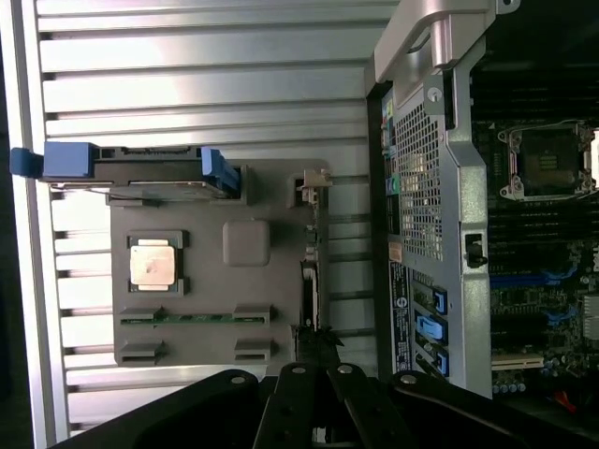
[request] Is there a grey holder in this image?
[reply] yep
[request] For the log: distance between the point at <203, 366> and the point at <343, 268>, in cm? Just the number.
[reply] 17.6
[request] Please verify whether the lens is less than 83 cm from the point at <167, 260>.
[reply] yep
